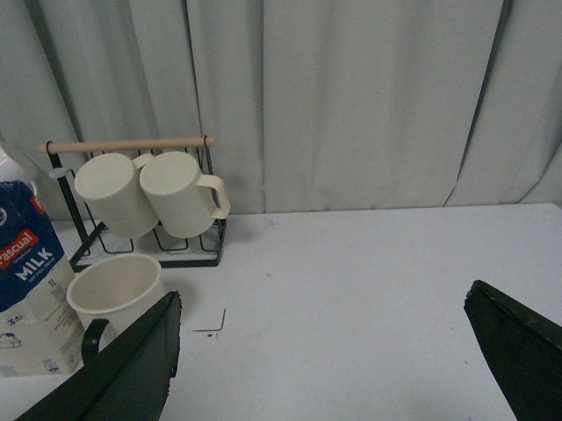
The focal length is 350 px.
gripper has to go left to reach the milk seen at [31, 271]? Yes
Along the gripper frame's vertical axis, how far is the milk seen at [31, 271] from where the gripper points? 5.3 inches down
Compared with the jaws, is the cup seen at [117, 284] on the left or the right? Left
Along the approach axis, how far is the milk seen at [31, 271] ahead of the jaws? 6.8 inches
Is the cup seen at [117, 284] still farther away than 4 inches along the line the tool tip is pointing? Yes
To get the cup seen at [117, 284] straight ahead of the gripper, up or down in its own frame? Down
